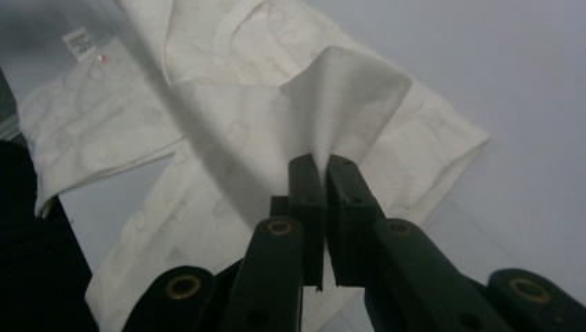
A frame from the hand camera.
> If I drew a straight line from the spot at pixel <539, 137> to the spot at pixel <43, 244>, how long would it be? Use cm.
approximately 35.4 centimetres
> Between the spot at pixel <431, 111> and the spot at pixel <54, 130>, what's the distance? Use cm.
approximately 28.6 centimetres
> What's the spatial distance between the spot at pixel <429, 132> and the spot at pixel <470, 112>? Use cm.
approximately 3.1 centimetres
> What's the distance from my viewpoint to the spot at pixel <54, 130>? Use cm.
approximately 23.8 centimetres
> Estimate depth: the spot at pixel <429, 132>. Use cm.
approximately 19.5 centimetres
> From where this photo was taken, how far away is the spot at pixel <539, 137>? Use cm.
approximately 18.6 centimetres
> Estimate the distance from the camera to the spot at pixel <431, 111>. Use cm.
approximately 20.0 centimetres
